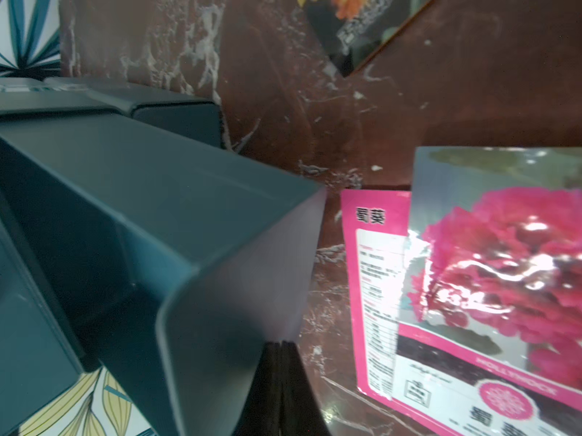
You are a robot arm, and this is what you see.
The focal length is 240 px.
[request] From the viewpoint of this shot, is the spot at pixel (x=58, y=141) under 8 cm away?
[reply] nope
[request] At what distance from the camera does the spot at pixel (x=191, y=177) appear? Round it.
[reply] 9 cm
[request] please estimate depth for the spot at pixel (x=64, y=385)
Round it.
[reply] 18 cm
